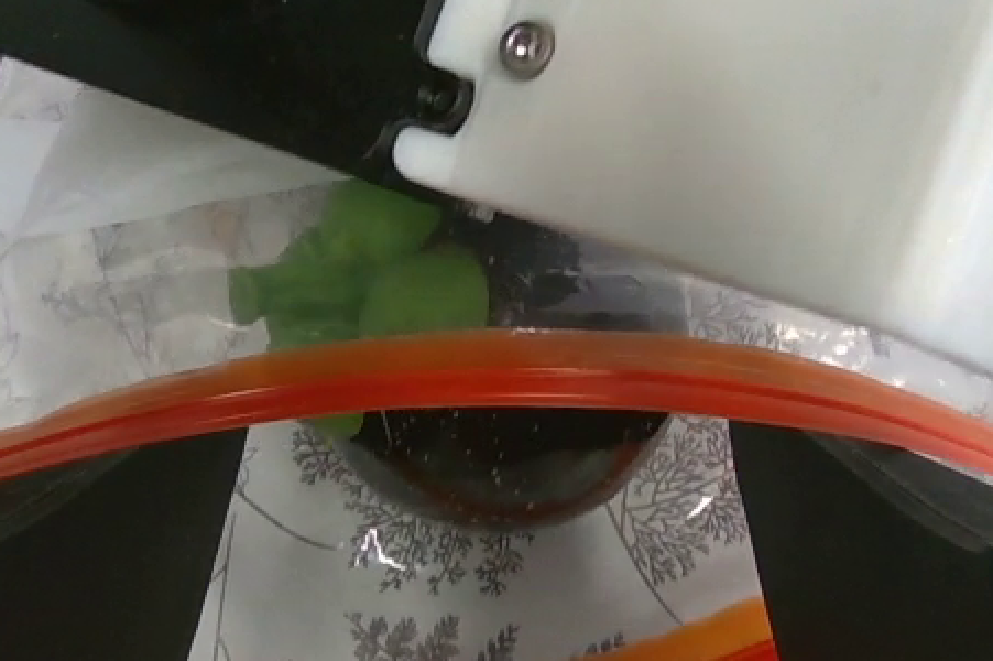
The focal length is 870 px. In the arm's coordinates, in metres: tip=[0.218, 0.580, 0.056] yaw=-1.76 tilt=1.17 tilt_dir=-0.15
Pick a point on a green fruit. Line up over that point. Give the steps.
Green fruit: pixel (370, 223)
Going straight down, the gripper lands at: (483, 394)
Offset right in the image ≈ -0.016 m
Offset up in the image ≈ 0.022 m
Image right, in the arm's axes = (cos(yaw), sin(yaw)) = (cos(-1.76), sin(-1.76)) = (-0.188, -0.982)
Image up, in the arm's axes = (-sin(yaw), cos(yaw)) = (0.982, -0.188)
Move = offset right · image right + offset up · image up = -0.016 · (-0.188, -0.982) + 0.022 · (0.982, -0.188) = (0.025, 0.012) m
New position = tip + move = (0.218, 0.580) + (0.025, 0.012) = (0.243, 0.592) m
Length of the move = √(0.025² + 0.012²) = 0.028 m
Lined up already (within 0.02 m)? 0.028 ≥ 0.02, so no
